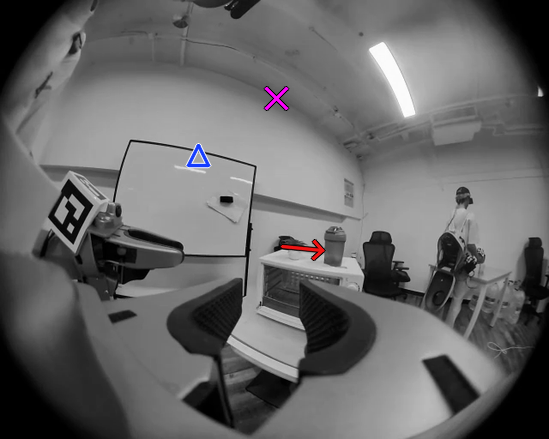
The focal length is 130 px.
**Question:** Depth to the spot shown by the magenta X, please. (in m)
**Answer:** 1.62 metres.

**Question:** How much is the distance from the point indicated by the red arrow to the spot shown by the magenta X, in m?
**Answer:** 2.71 metres.

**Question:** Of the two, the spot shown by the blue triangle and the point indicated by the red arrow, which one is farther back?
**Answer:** The point indicated by the red arrow.

